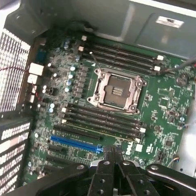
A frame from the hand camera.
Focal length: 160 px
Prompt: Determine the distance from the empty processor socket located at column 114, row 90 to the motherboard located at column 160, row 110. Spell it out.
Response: ten centimetres

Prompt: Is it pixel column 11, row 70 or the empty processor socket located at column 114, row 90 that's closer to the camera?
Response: pixel column 11, row 70

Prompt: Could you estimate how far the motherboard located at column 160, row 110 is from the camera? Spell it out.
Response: thirty-one centimetres

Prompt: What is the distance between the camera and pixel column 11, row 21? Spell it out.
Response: twenty centimetres

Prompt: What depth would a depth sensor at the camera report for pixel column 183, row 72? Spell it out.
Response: thirty centimetres

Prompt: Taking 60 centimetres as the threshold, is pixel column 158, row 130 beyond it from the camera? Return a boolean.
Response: false

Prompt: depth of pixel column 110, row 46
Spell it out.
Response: thirty centimetres

